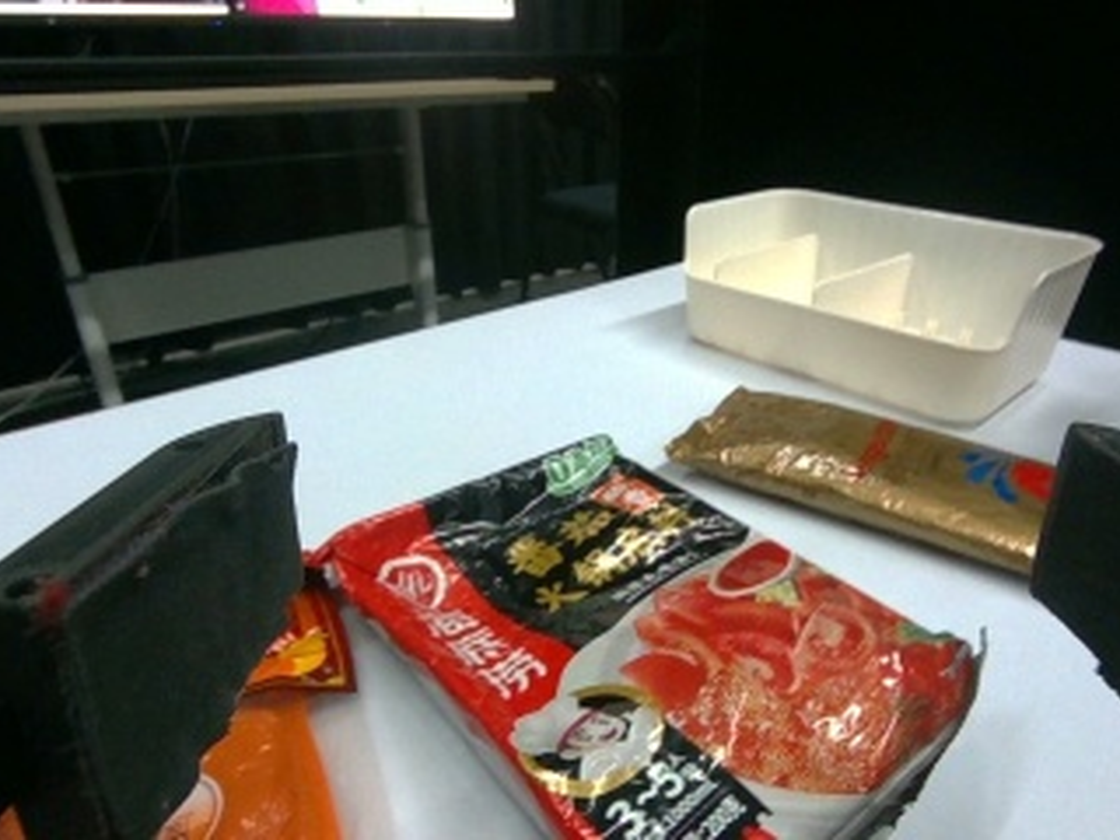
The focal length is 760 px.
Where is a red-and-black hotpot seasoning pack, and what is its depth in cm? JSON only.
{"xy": [705, 698], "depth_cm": 20.5}
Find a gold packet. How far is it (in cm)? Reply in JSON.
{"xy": [887, 474], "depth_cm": 35.0}
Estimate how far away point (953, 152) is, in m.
1.03
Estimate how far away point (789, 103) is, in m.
1.34
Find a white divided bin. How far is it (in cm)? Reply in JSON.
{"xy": [908, 302], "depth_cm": 54.9}
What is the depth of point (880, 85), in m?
1.16
